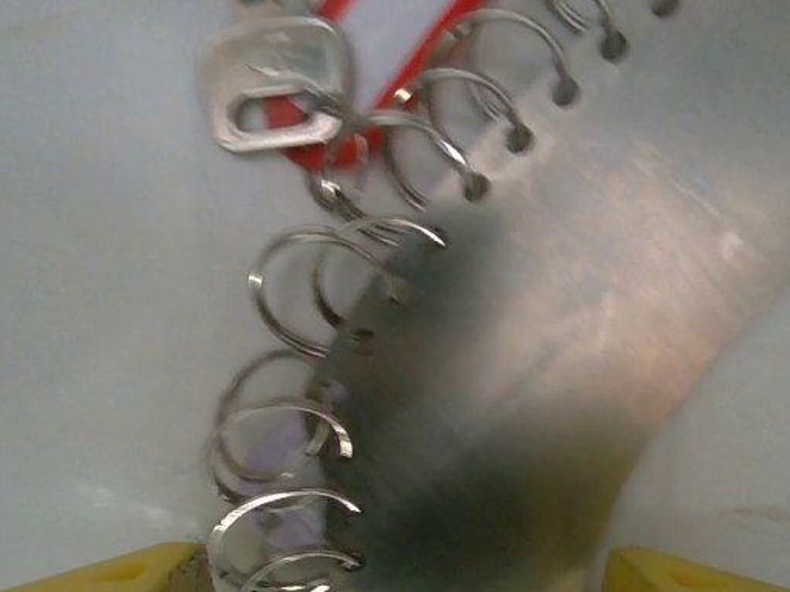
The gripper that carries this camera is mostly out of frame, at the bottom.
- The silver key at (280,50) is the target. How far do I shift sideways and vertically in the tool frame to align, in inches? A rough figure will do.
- left by 1 inch; up by 3 inches
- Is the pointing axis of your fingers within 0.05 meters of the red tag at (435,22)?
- nope
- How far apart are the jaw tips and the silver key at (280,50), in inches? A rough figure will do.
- 3 inches
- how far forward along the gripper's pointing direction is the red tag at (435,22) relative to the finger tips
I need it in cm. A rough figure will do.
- 4 centimeters
